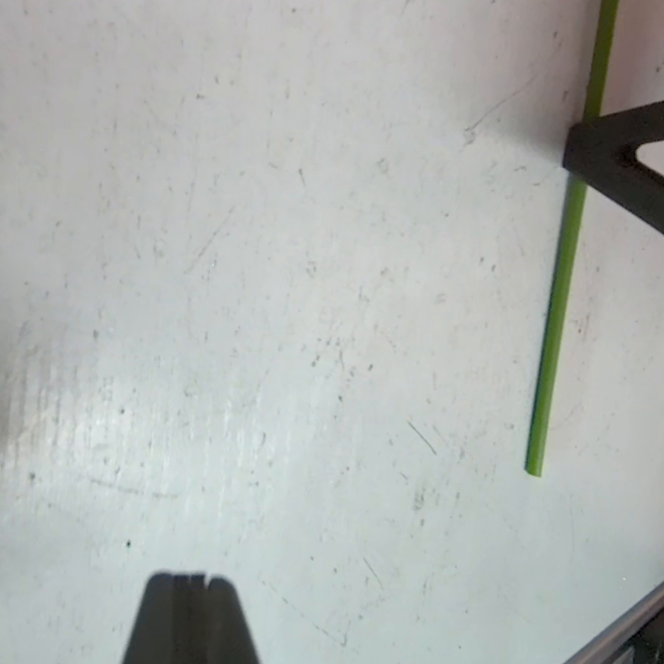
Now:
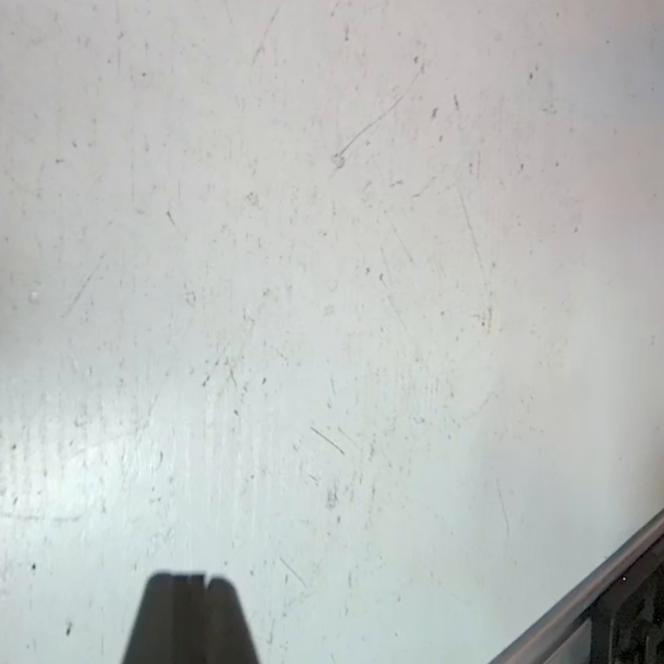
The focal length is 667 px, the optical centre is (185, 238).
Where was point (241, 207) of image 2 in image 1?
[371, 173]
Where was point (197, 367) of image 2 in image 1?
[309, 344]
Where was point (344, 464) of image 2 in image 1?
[434, 465]
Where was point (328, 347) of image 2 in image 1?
[435, 338]
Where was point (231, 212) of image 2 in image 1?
[360, 178]
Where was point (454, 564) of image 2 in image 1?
[521, 579]
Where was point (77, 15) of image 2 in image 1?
out of view
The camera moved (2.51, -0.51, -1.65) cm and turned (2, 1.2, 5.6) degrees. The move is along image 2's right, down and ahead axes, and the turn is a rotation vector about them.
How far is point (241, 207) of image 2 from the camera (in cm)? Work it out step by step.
Same point in image 1: (371, 173)
Lens distortion: small
With the camera's turn undone = (371, 173) rotated by (-2, -1.2, -5.6) degrees = (349, 180)
Shift in x = 349 - 241 = 108 px
Pixels from centre = 349 - 185 = 164 px
Depth = (focal length · move right - pixels from centre · move ahead) / shift = (667 · 2.51 - 164 · (-1.65)) / 108 = (1674.17 - (-270.6)) / 108 = 1944.77 / 108 = 18.0 cm
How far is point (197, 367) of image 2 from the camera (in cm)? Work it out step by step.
Same point in image 1: (309, 344)
Lens distortion: small, but non-square pixels can throw off triangulation
Depth by eye ≈ 17.4 cm
